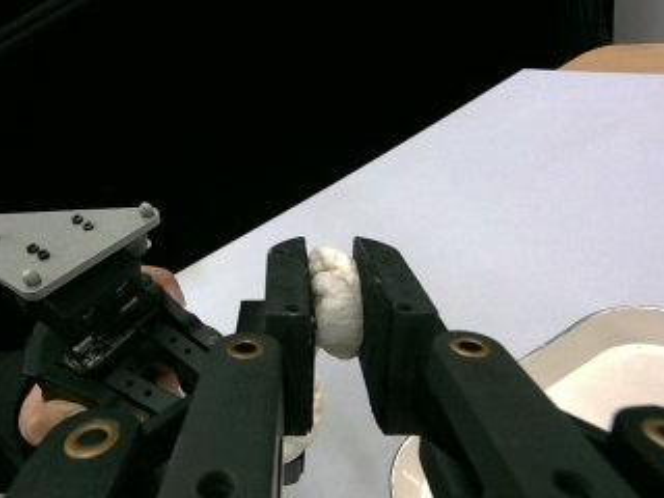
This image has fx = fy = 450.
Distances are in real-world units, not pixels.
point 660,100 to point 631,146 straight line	7 cm
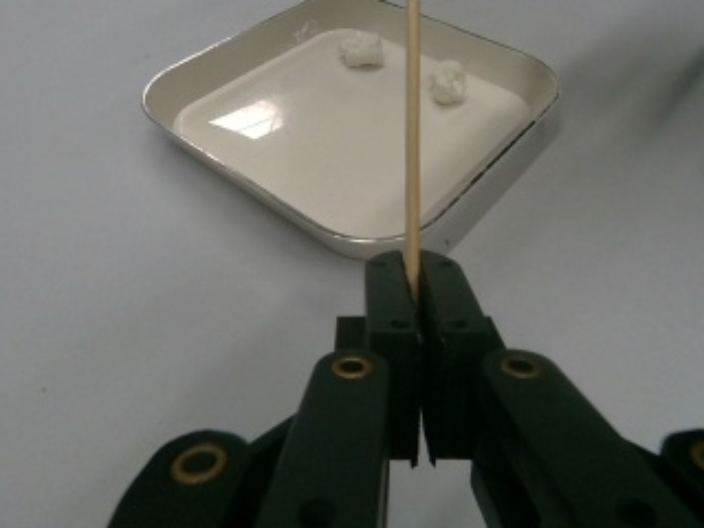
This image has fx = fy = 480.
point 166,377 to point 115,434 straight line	2 cm
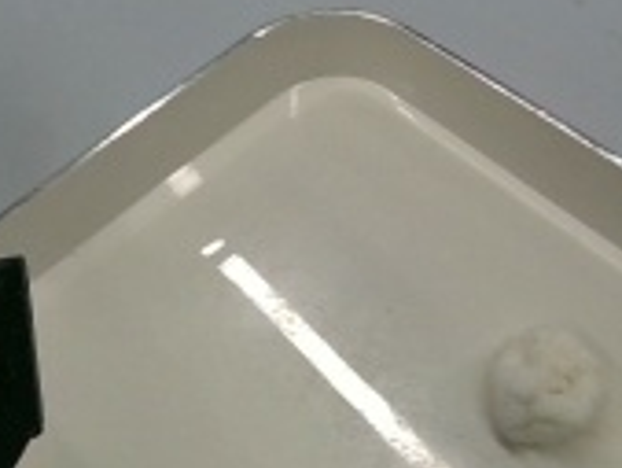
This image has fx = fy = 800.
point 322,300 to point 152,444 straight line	5 cm
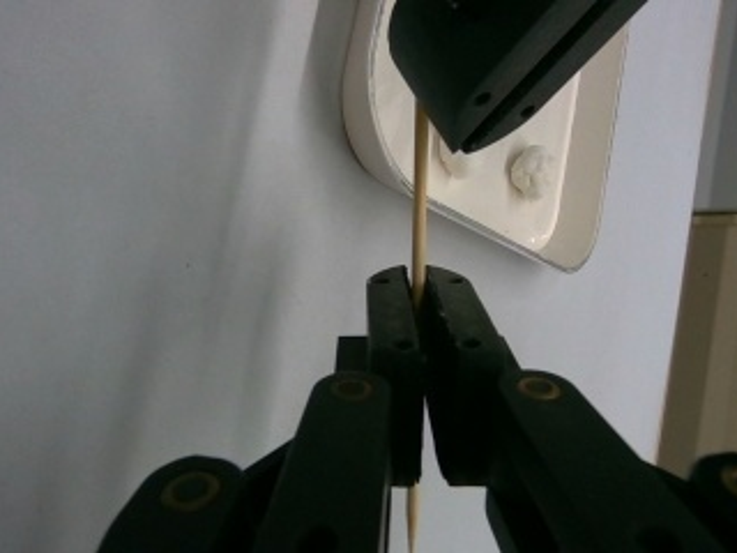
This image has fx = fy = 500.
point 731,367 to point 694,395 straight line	11 cm
